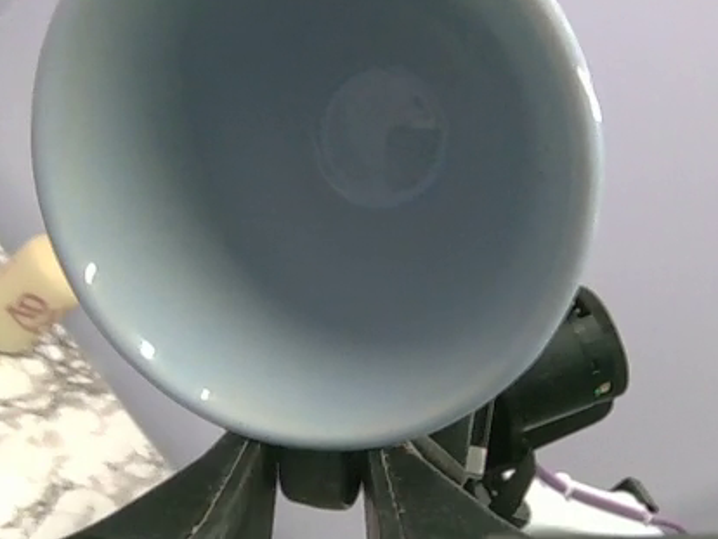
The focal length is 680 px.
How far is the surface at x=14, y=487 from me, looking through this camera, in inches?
approximately 23.3 inches

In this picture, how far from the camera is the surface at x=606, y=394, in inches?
approximately 12.2 inches

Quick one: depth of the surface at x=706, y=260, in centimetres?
approximately 73.1 centimetres

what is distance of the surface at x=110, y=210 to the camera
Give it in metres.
approximately 0.122 metres

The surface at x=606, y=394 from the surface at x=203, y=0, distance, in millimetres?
approximately 258 millimetres

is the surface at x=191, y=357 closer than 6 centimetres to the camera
no

